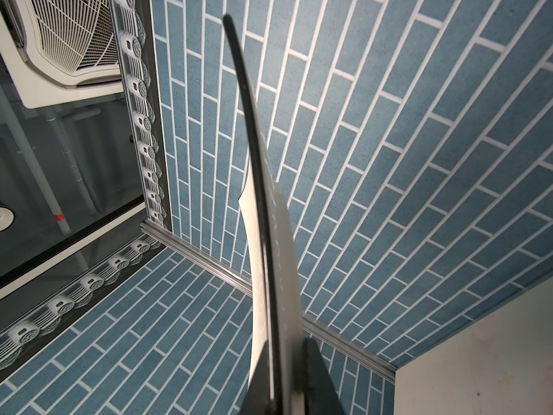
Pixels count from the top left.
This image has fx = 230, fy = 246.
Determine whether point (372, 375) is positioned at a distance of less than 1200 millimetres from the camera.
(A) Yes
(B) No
A
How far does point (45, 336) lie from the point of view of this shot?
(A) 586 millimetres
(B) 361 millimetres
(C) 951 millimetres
A
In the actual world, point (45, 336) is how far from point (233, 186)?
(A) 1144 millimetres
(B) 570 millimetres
B
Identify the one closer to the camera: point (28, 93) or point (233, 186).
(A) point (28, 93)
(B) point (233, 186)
B
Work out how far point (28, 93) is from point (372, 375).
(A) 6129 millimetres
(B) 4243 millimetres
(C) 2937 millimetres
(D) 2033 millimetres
D
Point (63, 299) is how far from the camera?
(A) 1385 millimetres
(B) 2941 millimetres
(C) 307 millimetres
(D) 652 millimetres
D
